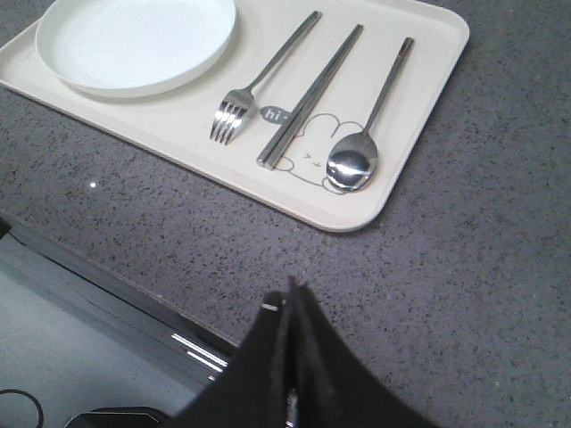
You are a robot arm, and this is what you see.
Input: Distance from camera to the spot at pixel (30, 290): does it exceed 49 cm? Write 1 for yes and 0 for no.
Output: 1
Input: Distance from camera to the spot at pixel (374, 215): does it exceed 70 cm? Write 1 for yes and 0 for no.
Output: 0
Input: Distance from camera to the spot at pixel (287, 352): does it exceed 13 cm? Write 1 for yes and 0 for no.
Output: 0
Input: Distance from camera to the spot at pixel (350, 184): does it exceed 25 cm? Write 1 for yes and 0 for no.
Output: 1
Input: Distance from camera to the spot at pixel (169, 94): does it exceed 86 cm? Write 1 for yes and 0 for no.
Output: 0
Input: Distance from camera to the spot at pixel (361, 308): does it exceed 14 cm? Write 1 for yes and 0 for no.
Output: 1
